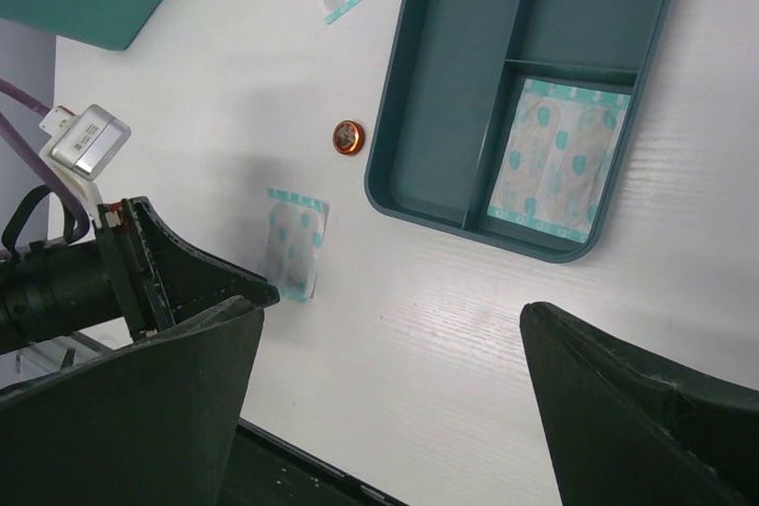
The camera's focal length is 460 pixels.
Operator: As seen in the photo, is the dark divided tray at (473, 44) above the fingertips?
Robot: Yes.
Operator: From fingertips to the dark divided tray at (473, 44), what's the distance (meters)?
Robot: The gap is 0.224 meters.
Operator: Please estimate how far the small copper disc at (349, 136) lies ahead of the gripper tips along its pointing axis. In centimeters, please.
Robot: About 20.7 centimeters.
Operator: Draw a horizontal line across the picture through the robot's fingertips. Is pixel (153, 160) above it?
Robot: Yes.
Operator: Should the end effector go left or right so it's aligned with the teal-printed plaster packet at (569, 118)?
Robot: Right, that's it.
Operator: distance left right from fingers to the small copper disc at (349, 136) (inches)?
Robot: 1.4 inches left, roughly.
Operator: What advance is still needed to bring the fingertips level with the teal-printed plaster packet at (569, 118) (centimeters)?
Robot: Something like 15.5 centimeters.
